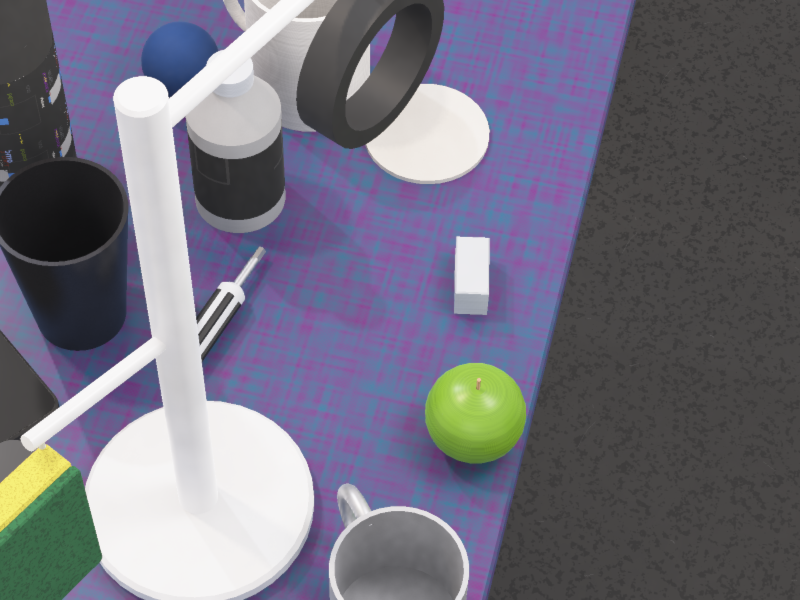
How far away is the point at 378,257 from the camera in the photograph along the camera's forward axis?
128.1 cm

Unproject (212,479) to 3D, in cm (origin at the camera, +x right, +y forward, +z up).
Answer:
(-11.4, 112.7, -10.9)

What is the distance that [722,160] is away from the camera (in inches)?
96.22

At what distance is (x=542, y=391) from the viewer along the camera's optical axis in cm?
223.5

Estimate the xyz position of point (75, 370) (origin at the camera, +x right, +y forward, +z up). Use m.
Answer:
(-0.214, 1.223, -0.046)

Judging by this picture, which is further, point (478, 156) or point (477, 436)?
point (478, 156)

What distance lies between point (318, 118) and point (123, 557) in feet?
1.062

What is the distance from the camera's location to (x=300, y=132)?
1.343 m

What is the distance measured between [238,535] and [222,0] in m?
0.464

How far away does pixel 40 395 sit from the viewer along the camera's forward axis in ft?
3.944

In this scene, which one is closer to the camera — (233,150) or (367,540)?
(367,540)

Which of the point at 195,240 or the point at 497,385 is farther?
the point at 195,240

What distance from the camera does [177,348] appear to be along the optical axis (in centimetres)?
99.5

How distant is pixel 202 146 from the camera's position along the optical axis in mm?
1223

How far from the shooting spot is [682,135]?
2467 millimetres

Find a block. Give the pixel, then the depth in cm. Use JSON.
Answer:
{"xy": [471, 276], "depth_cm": 124.1}

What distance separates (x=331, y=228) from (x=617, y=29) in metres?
0.286

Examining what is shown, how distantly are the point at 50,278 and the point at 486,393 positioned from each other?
10.96 inches
